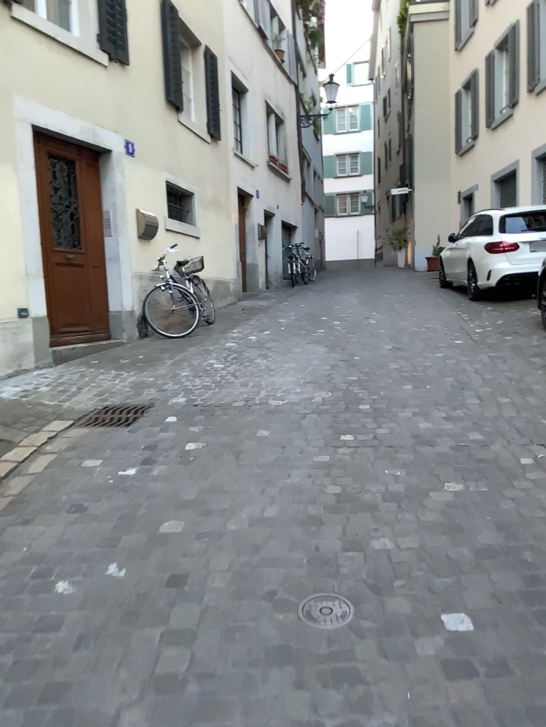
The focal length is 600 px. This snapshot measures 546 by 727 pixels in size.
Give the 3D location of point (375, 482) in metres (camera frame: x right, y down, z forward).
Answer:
(0.50, 0.62, 2.91)

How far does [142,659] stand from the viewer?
1.83m

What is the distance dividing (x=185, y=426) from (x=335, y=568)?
6.13 ft

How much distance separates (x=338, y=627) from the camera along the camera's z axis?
74.8 inches

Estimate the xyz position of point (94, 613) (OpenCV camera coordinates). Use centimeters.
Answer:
(-61, 88, 206)

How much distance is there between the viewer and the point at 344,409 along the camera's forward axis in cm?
406

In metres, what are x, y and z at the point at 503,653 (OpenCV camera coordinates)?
(0.67, 0.86, 1.74)

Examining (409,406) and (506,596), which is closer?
(506,596)

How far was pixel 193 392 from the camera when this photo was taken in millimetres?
4668

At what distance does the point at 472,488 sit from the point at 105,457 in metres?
1.97

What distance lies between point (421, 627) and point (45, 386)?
152 inches

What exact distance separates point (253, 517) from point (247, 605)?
619 mm

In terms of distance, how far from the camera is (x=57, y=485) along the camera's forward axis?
308cm

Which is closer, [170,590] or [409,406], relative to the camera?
[170,590]

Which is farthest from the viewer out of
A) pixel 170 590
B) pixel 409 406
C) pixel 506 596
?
pixel 409 406

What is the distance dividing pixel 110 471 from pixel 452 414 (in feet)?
6.93

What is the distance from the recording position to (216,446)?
3506mm

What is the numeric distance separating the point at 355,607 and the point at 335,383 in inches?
109

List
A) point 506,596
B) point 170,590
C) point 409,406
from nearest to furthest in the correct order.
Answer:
1. point 506,596
2. point 170,590
3. point 409,406

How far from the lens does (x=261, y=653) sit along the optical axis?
71.3 inches

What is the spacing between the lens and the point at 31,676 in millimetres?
1771

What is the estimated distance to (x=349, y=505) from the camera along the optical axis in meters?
2.70
